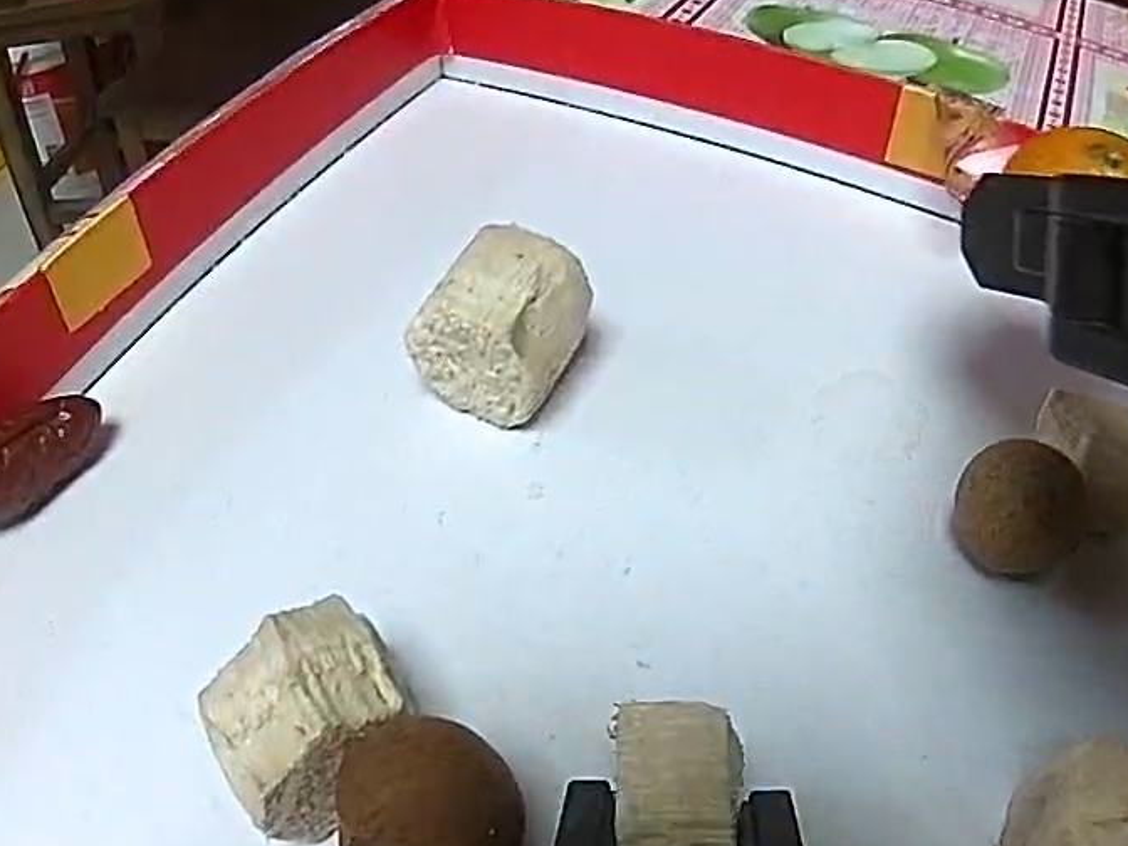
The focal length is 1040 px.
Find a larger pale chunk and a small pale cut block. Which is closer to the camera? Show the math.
Larger pale chunk: pixel (502, 324), depth ≈ 16.0 cm
Small pale cut block: pixel (678, 799), depth ≈ 11.4 cm
Comparison: 11.4 < 16.0
Answer: small pale cut block
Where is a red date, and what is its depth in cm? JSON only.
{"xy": [24, 459], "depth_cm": 15.3}
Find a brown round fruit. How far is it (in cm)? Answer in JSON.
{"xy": [427, 819], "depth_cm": 11.3}
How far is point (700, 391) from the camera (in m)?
0.188
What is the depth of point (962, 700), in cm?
15.2
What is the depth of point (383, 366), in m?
0.187
